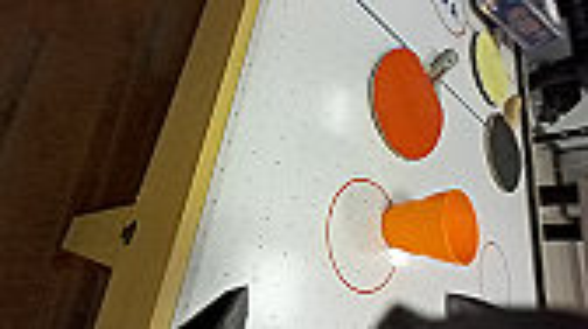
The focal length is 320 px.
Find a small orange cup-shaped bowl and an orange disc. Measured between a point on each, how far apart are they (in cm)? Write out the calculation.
Small orange cup-shaped bowl: pixel (428, 225), depth ≈ 31.9 cm
Orange disc: pixel (404, 99), depth ≈ 43.8 cm
Difference across the image ≈ 15.2 cm
Depth difference = 43.8 - 31.9 = 11.9 cm
Straight-line distance = √(difference across the image² + depth difference²) = √(15.2² + 11.9²) = 19.3 cm
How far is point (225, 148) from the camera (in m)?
0.264
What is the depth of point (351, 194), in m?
0.353
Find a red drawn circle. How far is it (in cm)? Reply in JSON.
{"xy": [358, 292], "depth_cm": 33.5}
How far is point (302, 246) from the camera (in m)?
0.299
